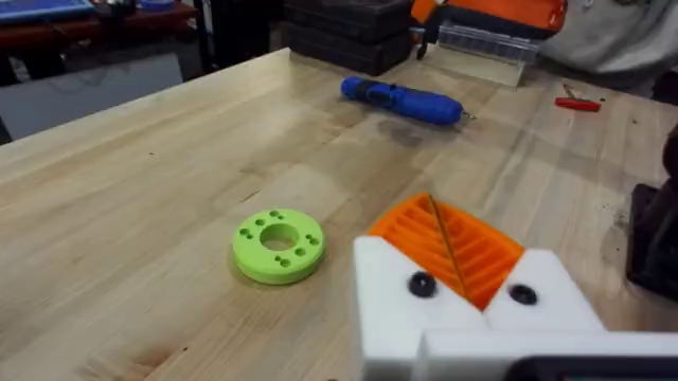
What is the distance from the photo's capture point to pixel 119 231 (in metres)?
0.392

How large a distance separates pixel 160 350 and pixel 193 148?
297mm

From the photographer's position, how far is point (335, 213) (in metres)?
0.438

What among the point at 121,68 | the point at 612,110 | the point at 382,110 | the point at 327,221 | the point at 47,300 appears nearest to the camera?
the point at 47,300

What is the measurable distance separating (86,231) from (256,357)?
0.752 ft

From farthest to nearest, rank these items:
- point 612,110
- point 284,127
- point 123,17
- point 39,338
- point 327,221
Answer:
point 123,17 > point 612,110 > point 284,127 > point 327,221 > point 39,338

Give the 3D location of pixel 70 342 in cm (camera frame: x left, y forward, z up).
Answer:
(20.4, 29.6, -11.4)

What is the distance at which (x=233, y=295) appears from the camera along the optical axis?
34.0cm

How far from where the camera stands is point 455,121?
1.991 feet

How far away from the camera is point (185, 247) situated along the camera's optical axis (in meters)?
0.381

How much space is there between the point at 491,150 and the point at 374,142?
17.4 cm

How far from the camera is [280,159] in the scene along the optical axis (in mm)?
517

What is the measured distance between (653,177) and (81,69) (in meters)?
1.616

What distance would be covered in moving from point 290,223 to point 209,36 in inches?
92.92

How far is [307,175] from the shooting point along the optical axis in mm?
492

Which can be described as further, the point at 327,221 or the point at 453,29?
the point at 453,29

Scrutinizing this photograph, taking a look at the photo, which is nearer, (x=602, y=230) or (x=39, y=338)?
(x=39, y=338)

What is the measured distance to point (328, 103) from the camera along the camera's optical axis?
26.16 inches

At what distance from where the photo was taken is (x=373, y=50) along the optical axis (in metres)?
0.743

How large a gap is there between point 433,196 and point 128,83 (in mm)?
1391

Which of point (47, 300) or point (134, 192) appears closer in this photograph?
point (47, 300)

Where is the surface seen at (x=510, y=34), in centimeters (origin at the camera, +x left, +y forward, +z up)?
(-35.0, 77.5, 32.2)

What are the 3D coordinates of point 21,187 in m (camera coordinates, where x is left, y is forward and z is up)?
(0.354, 0.435, 0.007)
